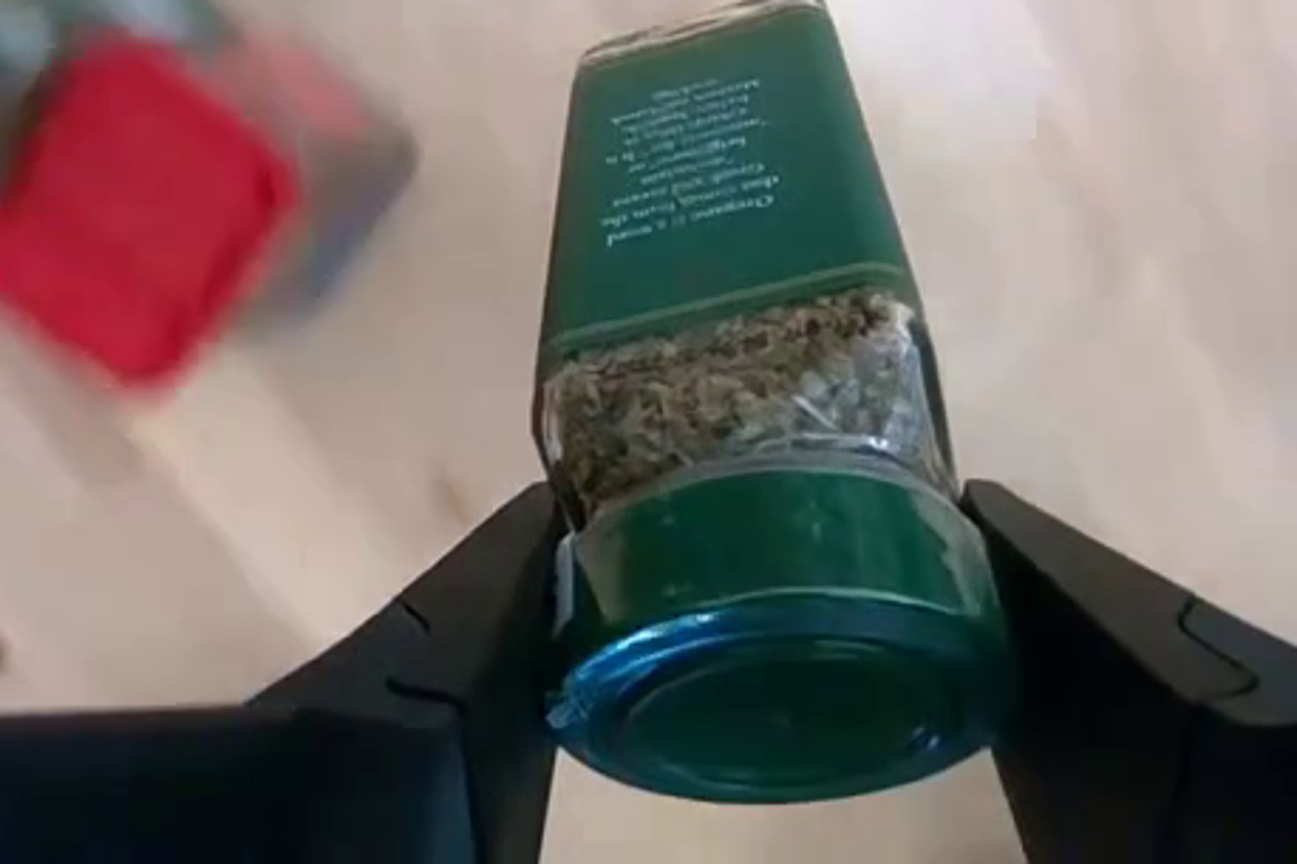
The image puts the green-lidded jar seen at column 783, row 652 at a depth of 7.0 centimetres.
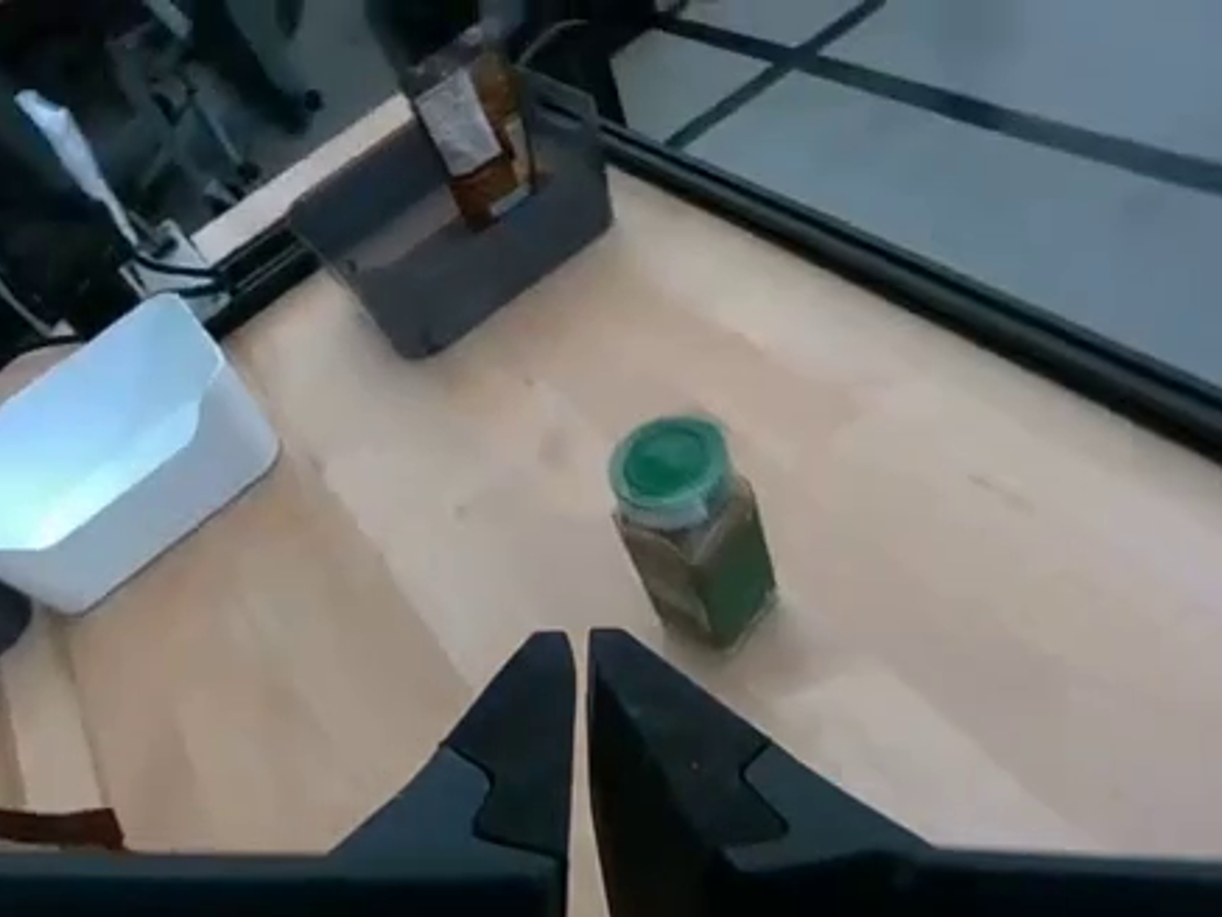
The image puts the green-lidded jar seen at column 686, row 518 at a depth of 32.2 centimetres.
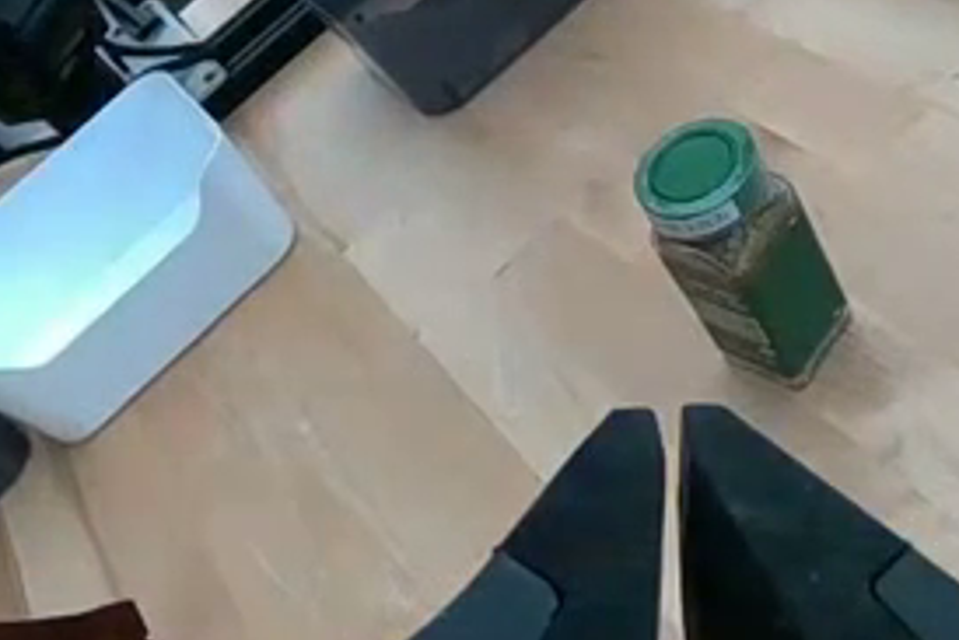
The image puts the green-lidded jar seen at column 733, row 232 at a depth of 37.9 centimetres.
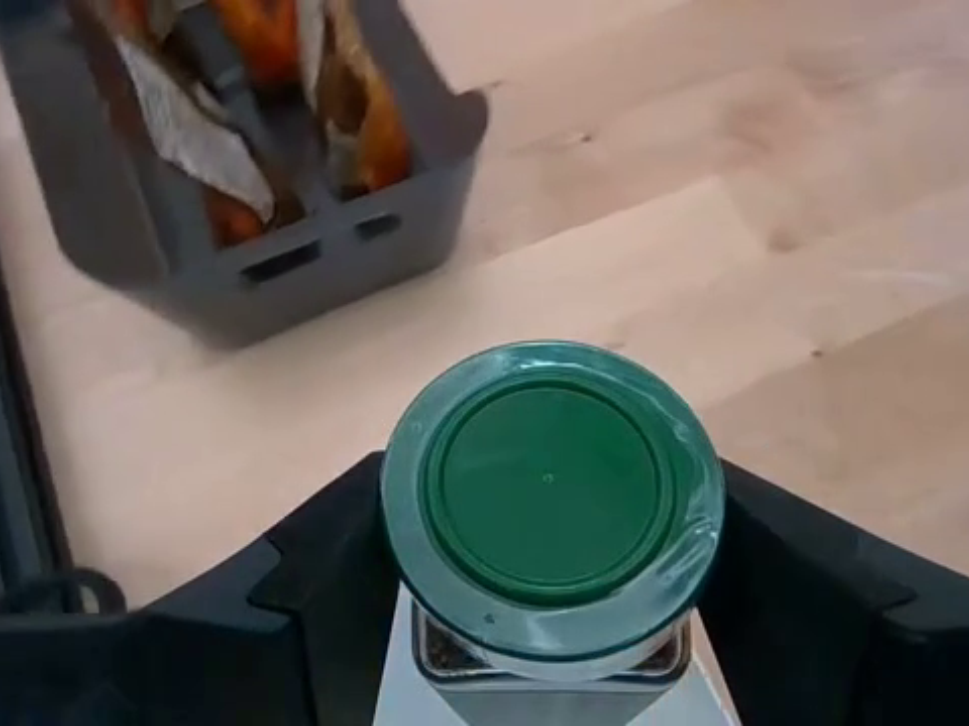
The image puts the green-lidded jar seen at column 554, row 472 at a depth of 8.4 centimetres.
